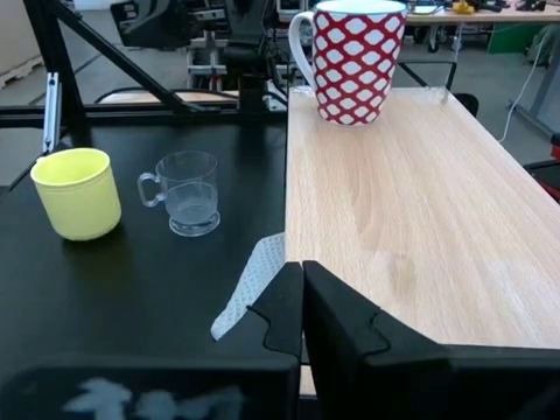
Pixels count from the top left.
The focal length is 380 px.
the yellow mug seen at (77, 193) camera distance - 42 centimetres.
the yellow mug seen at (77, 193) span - 12 centimetres.
